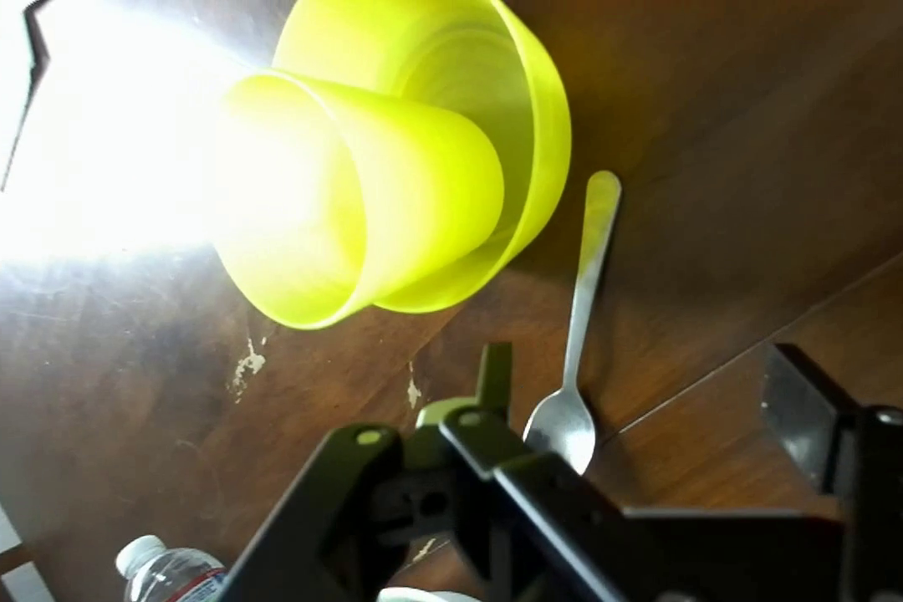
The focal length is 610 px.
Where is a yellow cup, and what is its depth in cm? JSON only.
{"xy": [369, 211], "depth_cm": 16.5}
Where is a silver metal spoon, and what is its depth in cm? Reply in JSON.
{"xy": [558, 431], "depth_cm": 25.6}
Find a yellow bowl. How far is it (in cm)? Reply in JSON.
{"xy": [443, 53], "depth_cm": 24.5}
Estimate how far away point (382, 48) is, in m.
0.24
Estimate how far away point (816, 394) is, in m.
0.14
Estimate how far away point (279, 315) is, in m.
0.20
